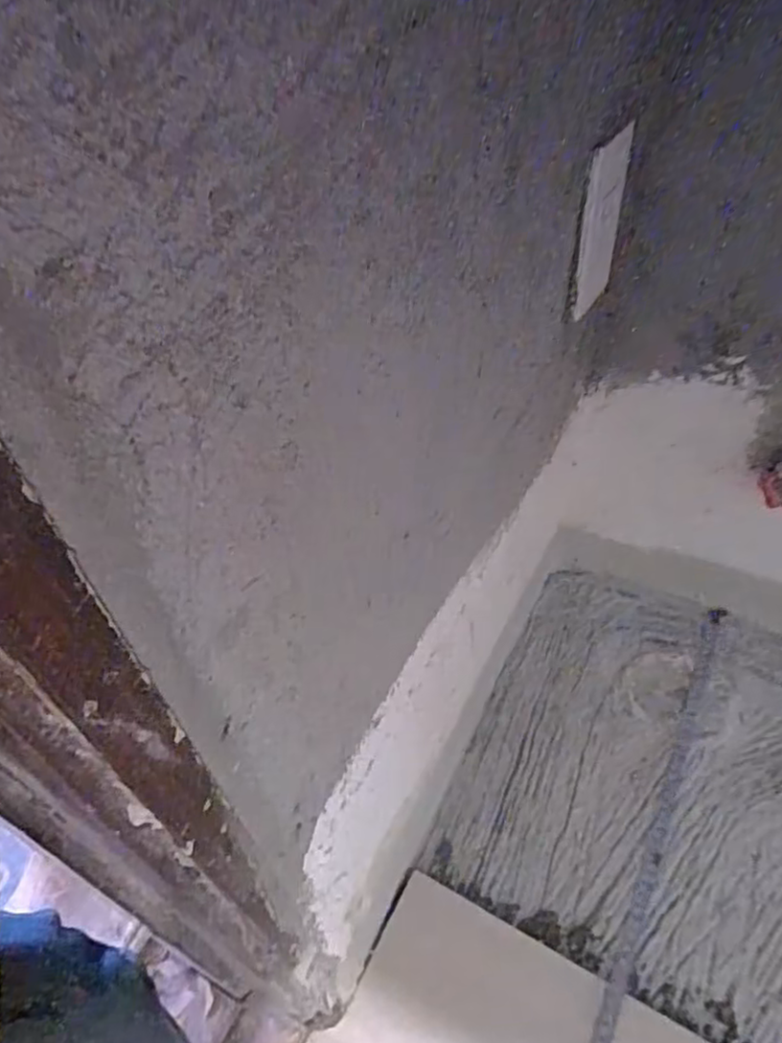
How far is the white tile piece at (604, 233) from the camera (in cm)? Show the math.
Edge pixels: (615, 136), (583, 315)
Real size ≈ 12.7 cm
Size in the image = √((615 − 583)² + (315 − 136)²) = 182 px
Focal length ≈ 650 px
Distance = focal length × real size ÷ size in the image = 650 × 12.7 ÷ 182 = 45.4 cm
